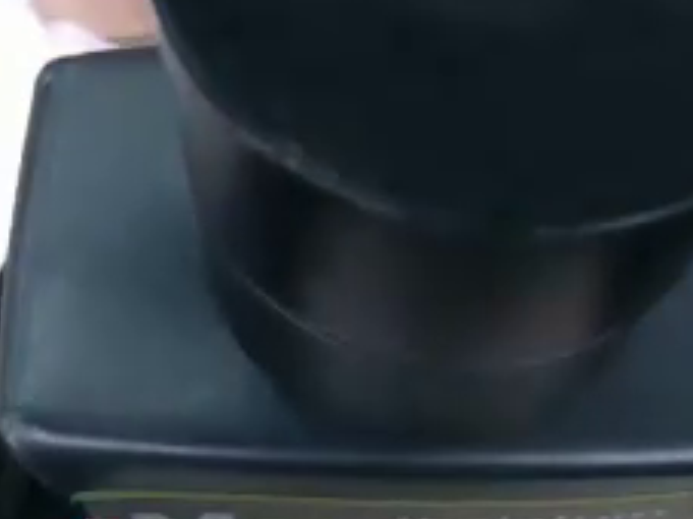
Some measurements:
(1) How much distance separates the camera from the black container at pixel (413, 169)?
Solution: 4.7 centimeters
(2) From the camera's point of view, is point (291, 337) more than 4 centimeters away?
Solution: yes
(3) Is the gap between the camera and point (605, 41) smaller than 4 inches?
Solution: yes
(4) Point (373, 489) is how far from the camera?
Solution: 7.6 centimeters
